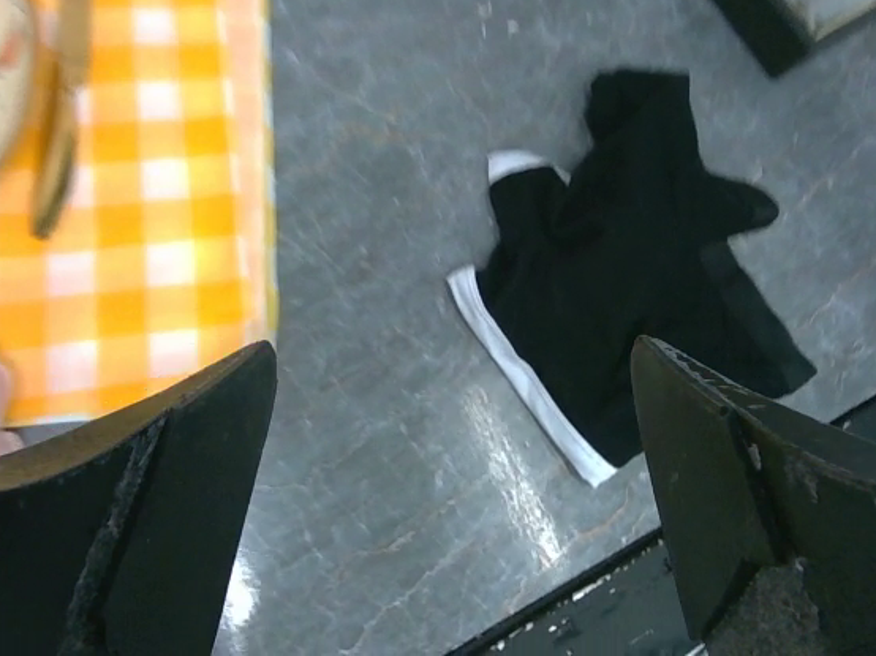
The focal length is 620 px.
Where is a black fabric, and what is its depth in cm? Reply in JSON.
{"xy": [611, 256], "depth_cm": 36.9}
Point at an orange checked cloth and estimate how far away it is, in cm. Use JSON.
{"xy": [151, 283], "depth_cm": 34.6}
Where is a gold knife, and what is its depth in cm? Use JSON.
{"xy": [73, 43], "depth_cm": 37.2}
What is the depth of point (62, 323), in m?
0.33
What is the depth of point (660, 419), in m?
0.13
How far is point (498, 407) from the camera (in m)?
0.38
